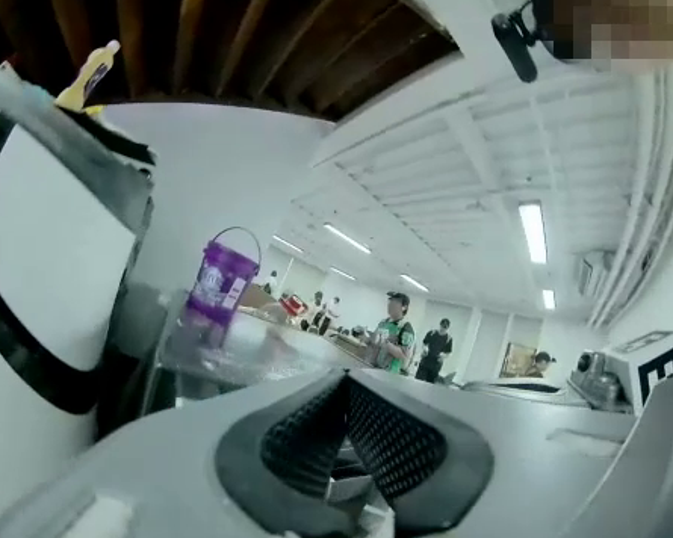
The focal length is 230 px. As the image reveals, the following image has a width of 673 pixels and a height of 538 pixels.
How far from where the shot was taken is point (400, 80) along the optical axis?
129.2 centimetres

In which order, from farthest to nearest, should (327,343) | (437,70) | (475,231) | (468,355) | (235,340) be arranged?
(468,355), (475,231), (437,70), (327,343), (235,340)

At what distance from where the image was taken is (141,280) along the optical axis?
1.261 m

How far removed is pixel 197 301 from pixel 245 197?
1282mm

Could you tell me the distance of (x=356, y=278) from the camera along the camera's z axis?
5687mm

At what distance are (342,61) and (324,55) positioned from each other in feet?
0.649

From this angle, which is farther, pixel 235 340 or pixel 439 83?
pixel 439 83

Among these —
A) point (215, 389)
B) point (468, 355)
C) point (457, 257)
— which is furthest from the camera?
point (468, 355)

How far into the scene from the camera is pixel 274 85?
138.0 cm

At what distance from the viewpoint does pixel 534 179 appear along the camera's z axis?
1.608 meters

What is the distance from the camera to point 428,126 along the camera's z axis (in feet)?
5.447

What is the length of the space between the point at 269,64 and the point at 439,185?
6.754ft

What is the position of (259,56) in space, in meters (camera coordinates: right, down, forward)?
(-0.458, -1.238, 0.996)

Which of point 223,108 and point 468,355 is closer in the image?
point 223,108

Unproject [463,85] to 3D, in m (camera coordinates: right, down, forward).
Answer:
(0.748, -1.080, 1.009)

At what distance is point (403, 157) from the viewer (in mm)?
2177

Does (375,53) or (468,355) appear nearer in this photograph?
(375,53)

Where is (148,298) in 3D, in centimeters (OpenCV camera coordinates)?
(-127.7, 21.1, 130.8)

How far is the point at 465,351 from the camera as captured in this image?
4736 millimetres

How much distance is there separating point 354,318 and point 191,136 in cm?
482.8

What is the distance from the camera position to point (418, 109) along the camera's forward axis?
131.9 centimetres

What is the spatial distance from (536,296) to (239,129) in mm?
5274

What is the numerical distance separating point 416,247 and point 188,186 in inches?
146.31
